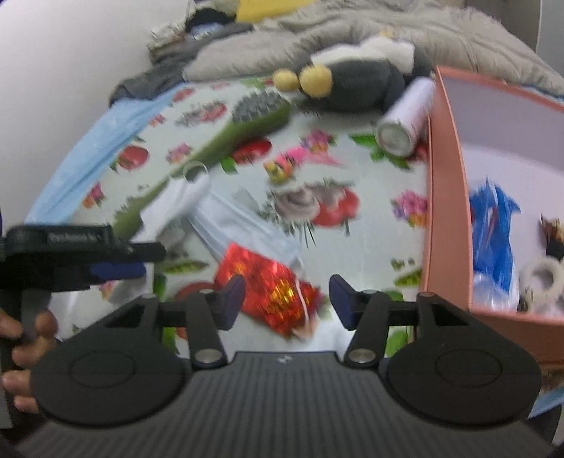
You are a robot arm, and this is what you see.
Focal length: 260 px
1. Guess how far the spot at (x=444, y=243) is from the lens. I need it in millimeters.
167
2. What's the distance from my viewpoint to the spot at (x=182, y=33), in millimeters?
1404
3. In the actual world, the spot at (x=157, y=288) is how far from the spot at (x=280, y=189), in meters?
0.198
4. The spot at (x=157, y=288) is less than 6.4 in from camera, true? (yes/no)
No.
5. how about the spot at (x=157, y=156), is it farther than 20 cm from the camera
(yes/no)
Yes.
